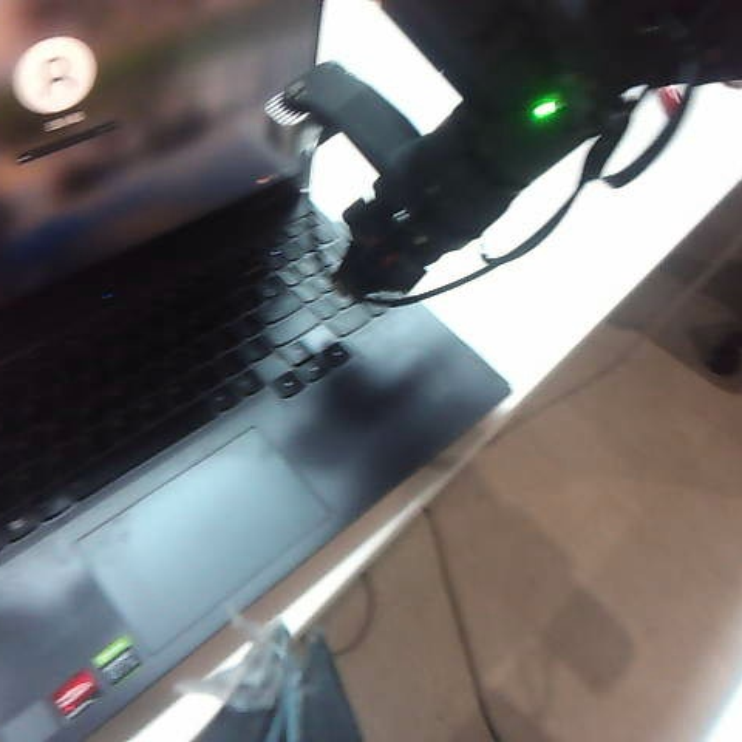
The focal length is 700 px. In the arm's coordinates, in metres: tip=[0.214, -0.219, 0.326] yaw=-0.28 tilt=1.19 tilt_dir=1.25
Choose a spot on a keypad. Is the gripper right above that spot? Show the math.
Keypad: at (303, 333)
Where the gripper would land: below the image
Offset right in the image ≈ -0.008 m
Offset up in the image ≈ 0.296 m
Image right, in the arm's axes = (cos(yaw), sin(yaw)) = (cos(-0.28), sin(-0.28)) = (0.961, -0.276)
Image up, in the arm's axes = (-sin(yaw), cos(yaw)) = (0.276, 0.961)
Move = offset right × image right + offset up × image up = -0.008 × (0.961, -0.276) + 0.296 × (0.276, 0.961) = (0.074, 0.287) m
Goal = tip + move = (0.214, -0.219) + (0.074, 0.287) = (0.288, 0.068) m
Distance to move = √(0.074² + 0.287²) = 0.296 m
Lined up (within 0.02 m)? 0.296 ≥ 0.02, so no
